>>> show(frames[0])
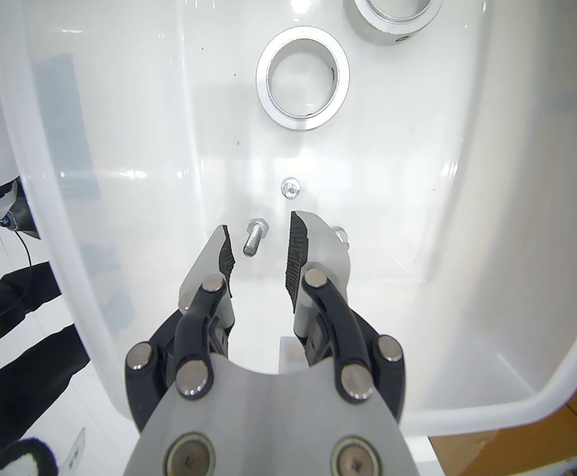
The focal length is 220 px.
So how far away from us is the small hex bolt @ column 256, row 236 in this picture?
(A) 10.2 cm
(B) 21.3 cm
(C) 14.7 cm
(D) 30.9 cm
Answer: (C)
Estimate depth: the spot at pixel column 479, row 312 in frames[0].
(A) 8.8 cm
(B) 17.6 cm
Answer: (B)
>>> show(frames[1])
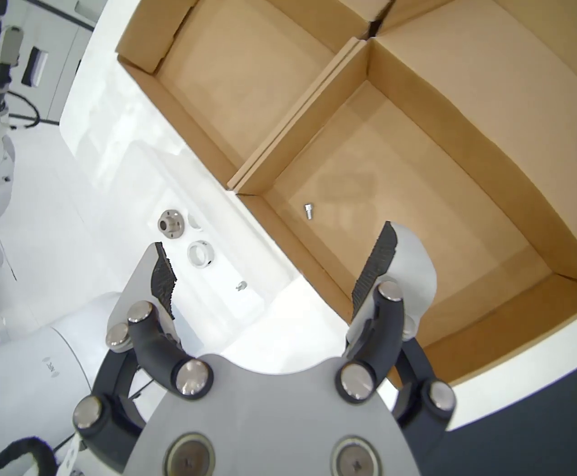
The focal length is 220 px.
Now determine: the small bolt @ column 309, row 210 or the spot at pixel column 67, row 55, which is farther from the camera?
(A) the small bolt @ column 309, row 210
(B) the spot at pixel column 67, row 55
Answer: (B)
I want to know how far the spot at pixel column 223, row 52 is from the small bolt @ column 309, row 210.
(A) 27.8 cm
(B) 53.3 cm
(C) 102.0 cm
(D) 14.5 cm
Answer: (A)
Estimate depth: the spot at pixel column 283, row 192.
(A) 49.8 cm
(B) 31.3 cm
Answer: (B)
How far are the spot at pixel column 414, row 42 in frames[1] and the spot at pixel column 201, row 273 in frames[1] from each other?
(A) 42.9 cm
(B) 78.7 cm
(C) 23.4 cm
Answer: (A)
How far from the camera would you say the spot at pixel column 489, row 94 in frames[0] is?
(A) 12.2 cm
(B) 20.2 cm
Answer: (A)
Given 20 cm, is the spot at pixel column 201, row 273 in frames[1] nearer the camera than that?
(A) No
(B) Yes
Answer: (A)
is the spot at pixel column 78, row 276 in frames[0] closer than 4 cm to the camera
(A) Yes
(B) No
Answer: (B)
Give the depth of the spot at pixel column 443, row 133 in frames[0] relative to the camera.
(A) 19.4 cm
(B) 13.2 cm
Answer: (B)
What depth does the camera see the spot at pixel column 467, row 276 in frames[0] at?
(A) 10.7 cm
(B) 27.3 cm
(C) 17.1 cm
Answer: (C)
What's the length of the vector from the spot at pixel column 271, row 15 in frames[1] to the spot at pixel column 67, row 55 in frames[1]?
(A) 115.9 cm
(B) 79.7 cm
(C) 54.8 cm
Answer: (B)
